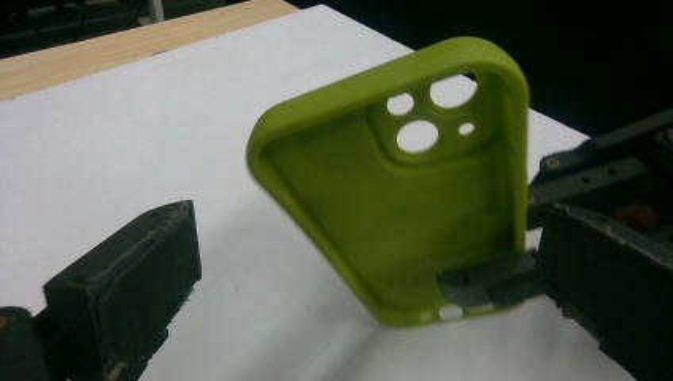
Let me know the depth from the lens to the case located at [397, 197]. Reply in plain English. It's roughly 0.110 m from the lens.
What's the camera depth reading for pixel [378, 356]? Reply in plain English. Its depth is about 0.189 m.
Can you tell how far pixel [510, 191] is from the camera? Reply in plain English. It's 0.108 m away.
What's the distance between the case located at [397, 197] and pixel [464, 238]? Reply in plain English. roughly 0.036 m
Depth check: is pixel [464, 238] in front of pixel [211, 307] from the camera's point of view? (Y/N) Y
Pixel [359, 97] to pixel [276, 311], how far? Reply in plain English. Approximately 0.149 m.
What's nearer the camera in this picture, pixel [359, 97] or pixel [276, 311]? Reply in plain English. The nearer one is pixel [359, 97].
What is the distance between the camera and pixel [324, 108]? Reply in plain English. That's 0.085 m.
